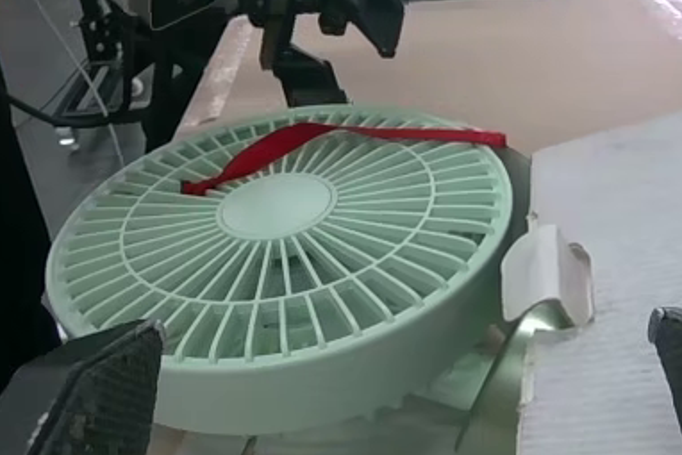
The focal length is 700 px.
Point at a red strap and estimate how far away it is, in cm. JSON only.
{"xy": [274, 145], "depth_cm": 25.3}
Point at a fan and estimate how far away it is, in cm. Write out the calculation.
Position in the image: (318, 286)
Opposite edges: (61, 324), (509, 220)
Size in pixels = sqrt((509 - 61)^2 + (324 - 220)^2) = 460 px
Actual size ≈ 12.8 cm
Depth = focal length * actual size / size in pixels = 700 * 12.8 / 460 = 19.5 cm
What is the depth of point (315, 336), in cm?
17.5
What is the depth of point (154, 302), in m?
0.20
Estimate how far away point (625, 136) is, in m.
0.20
